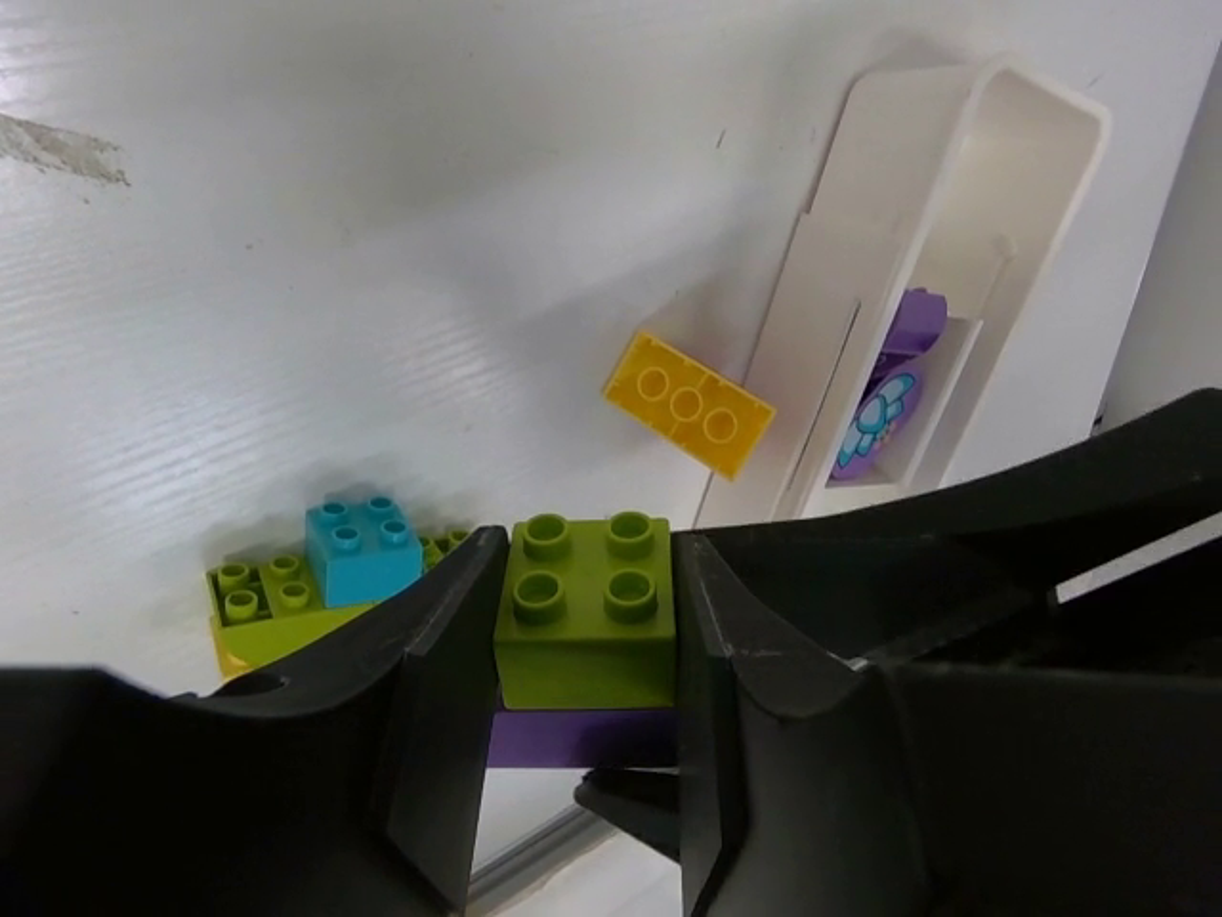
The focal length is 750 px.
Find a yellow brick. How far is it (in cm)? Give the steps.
Location: (676, 396)
Opposite edges: (621, 362), (753, 445)
Span in the image = sqrt((753 - 621)^2 + (445 - 362)^2) = 156 px
Real span ≈ 6.2 cm
Depth = focal length * real span / span in the image = 750 * 6.2 / 156 = 29.8 cm
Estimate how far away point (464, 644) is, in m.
0.107
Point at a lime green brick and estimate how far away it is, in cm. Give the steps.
Location: (587, 600)
Opposite edges: (585, 522), (585, 707)
Span in the image = 707 - 522 = 185 px
Real span ≈ 3.5 cm
Depth = focal length * real span / span in the image = 750 * 3.5 / 185 = 14.2 cm
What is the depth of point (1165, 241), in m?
0.524
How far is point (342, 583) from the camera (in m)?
0.242
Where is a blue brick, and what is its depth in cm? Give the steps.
Location: (363, 545)
Opposite edges: (309, 558), (419, 541)
Span in the image = sqrt((419 - 309)^2 + (558 - 541)^2) = 111 px
Real span ≈ 3.6 cm
Depth = focal length * real span / span in the image = 750 * 3.6 / 111 = 24.3 cm
